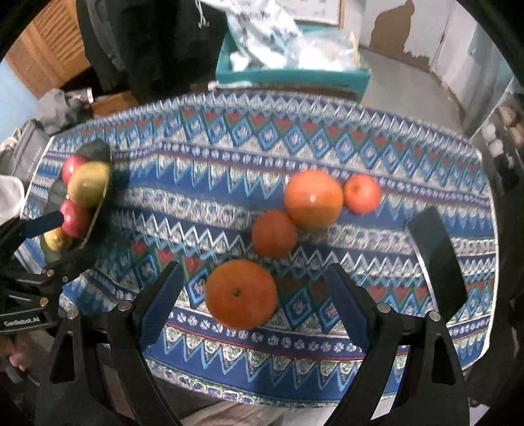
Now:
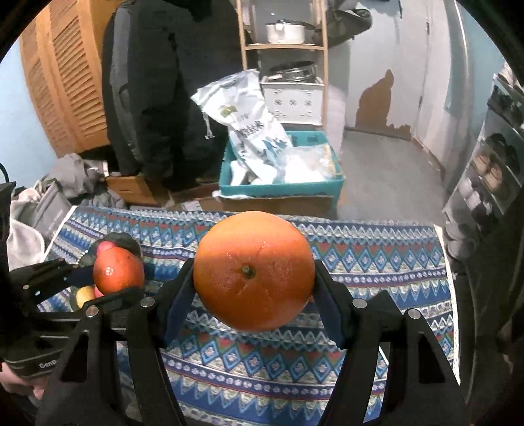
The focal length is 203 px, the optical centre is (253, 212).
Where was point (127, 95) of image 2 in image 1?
[104, 6]
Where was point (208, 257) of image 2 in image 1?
moved
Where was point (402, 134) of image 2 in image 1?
[420, 65]
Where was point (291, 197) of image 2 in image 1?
[307, 86]
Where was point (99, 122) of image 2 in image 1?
[76, 47]
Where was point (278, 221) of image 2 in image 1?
moved
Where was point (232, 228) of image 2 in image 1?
moved
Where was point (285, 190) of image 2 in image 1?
[299, 76]
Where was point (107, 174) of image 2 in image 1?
[92, 100]
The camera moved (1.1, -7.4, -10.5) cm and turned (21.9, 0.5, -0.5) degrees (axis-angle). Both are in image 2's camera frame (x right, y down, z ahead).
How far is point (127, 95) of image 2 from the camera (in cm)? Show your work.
Same point in image 1: (104, 6)
Lens distortion: too large to triangulate
Depth by eye ≈ 47.0 cm
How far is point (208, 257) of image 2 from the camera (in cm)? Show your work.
Same point in image 1: it moved, so can't triangulate
Depth by eye ≈ 9.2 cm
